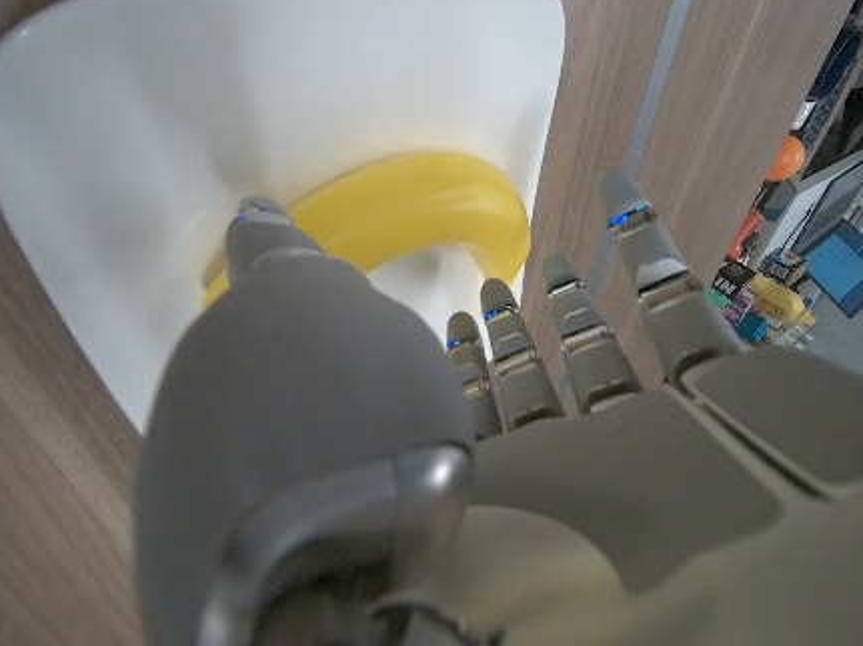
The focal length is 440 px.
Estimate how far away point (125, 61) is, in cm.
11.3
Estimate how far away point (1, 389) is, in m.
0.158
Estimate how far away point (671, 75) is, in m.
0.290
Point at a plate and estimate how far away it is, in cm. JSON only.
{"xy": [191, 89], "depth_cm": 12.7}
